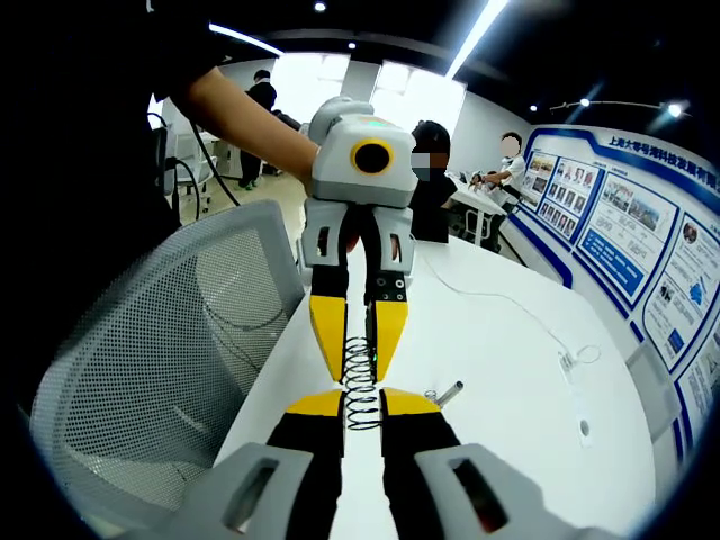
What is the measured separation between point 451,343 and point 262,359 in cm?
30.4

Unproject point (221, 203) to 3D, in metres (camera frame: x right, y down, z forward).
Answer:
(-1.672, -0.878, 2.313)

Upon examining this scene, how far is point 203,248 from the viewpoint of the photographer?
0.224 meters

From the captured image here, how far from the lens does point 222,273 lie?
255 millimetres

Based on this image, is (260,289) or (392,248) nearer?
(392,248)

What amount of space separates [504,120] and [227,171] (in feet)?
16.443

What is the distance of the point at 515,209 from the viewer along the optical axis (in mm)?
3600

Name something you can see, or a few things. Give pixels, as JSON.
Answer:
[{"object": "grey mesh chair", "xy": [170, 336]}]

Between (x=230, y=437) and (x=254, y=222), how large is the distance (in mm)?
265

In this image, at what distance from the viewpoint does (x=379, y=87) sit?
3440mm

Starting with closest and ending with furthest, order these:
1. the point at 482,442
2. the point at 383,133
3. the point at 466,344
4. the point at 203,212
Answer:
the point at 383,133 < the point at 482,442 < the point at 466,344 < the point at 203,212

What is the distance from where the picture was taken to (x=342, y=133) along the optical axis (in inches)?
5.06

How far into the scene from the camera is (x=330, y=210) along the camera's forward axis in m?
0.167

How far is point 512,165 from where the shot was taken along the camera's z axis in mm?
2067

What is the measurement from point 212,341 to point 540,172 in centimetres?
447.4

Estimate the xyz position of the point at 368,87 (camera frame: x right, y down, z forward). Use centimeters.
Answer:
(8.3, -366.1, 346.4)

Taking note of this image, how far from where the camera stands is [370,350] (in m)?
0.136

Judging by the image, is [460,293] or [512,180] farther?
[512,180]
